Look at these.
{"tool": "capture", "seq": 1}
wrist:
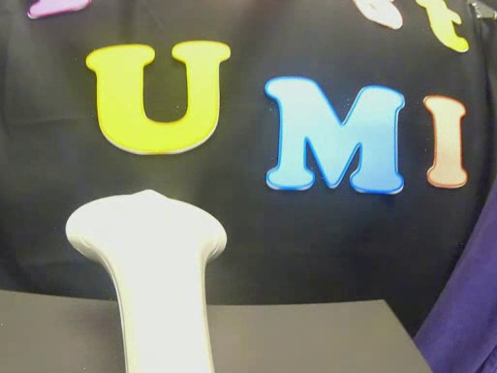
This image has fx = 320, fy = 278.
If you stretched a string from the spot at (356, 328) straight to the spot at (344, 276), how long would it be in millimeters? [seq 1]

594 mm

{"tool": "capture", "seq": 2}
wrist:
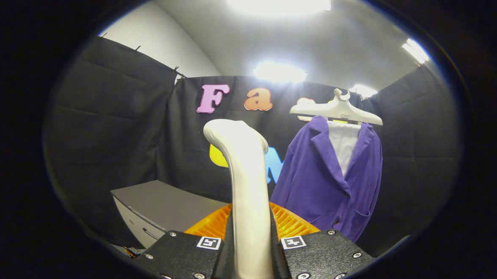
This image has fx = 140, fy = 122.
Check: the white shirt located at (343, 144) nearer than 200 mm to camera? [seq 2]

No

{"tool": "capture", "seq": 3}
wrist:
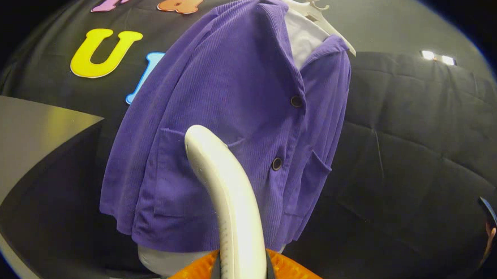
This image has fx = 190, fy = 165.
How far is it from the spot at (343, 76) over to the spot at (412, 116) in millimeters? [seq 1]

224 mm

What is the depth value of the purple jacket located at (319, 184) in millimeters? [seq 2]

352 mm

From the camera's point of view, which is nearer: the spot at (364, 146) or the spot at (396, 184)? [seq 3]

The spot at (396, 184)

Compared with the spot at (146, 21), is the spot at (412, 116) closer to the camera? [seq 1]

No

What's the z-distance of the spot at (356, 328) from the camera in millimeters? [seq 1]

269 mm

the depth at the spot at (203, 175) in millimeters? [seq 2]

982 mm

